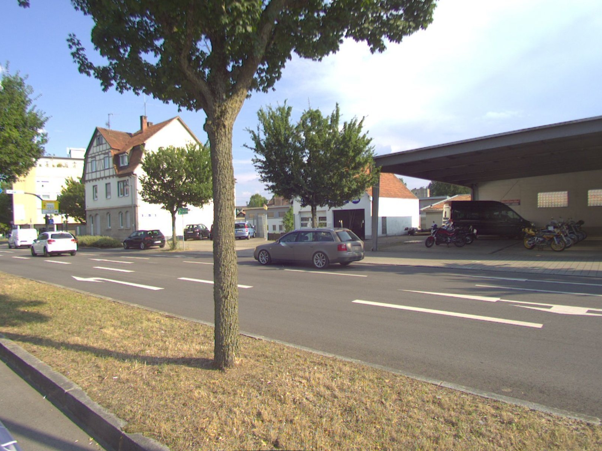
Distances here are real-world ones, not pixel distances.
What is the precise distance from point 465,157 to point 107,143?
32.6m

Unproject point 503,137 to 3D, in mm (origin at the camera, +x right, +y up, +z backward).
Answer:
(8514, 3600, -16414)

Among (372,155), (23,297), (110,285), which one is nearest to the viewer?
(23,297)

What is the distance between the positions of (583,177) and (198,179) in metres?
29.3

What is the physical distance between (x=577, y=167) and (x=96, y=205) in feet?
140

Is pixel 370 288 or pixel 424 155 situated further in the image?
pixel 424 155

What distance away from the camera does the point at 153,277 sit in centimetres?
1160

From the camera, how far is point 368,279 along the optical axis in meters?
10.8

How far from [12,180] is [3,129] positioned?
164 centimetres

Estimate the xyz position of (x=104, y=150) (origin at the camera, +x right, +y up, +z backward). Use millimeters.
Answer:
(-20133, 7497, -37220)

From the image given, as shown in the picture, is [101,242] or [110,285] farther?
[101,242]

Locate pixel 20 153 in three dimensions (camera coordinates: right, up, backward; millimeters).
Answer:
(-7406, 1856, -9434)

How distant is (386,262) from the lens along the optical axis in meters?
15.4

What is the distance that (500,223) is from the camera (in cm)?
2654

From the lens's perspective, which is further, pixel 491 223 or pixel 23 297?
pixel 491 223

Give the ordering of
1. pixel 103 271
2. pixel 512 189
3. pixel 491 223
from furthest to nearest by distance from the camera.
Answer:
pixel 512 189, pixel 491 223, pixel 103 271

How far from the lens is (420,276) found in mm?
11299

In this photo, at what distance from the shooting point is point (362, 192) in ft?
57.2

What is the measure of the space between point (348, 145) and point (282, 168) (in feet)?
12.9

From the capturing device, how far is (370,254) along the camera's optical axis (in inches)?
504

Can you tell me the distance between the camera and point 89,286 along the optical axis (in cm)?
976

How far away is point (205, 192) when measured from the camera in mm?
24272

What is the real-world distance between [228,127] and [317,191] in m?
14.5
